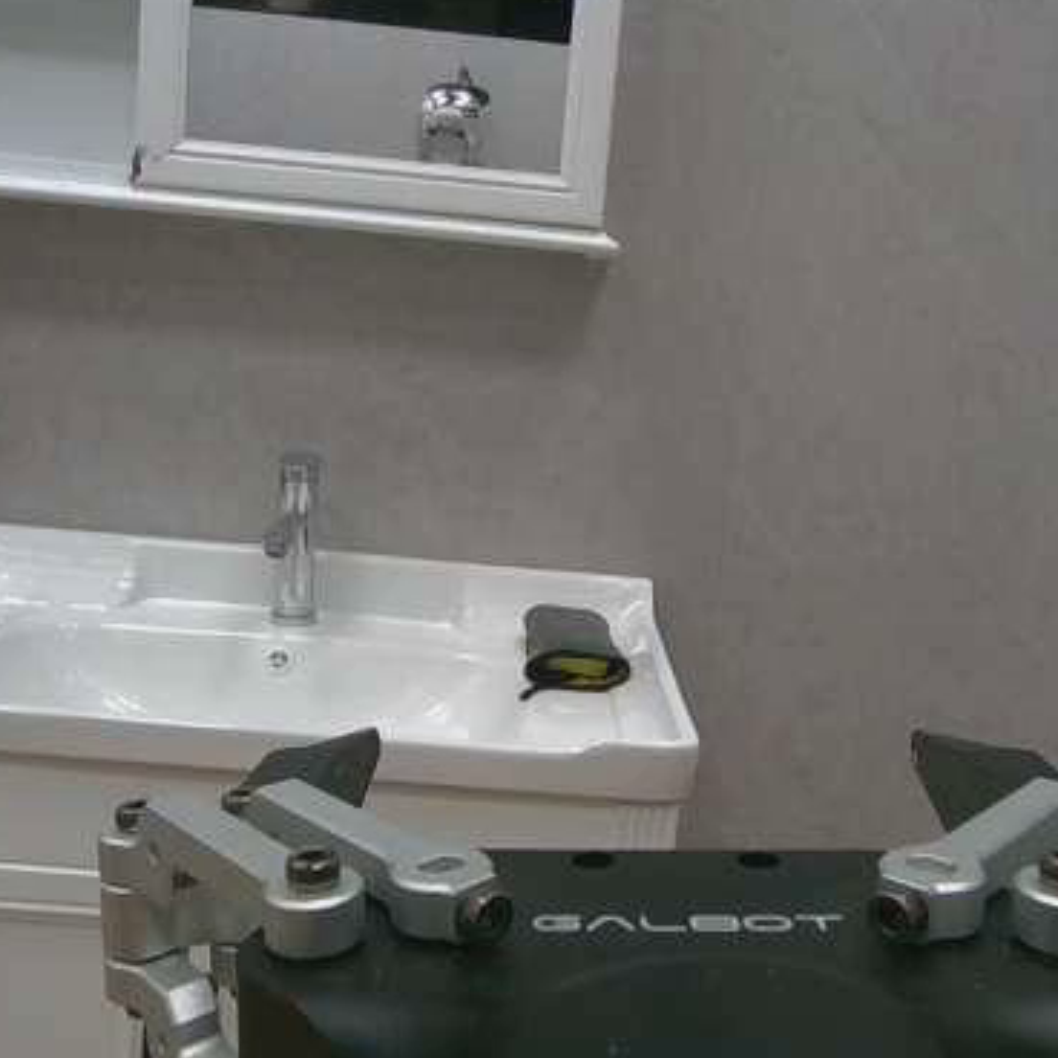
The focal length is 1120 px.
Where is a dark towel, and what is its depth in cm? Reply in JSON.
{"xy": [576, 648], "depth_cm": 109.6}
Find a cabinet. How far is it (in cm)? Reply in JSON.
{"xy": [1, 1], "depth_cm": 114.6}
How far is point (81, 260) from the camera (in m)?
1.20
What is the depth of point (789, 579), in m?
1.31
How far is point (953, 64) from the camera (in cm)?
119.1
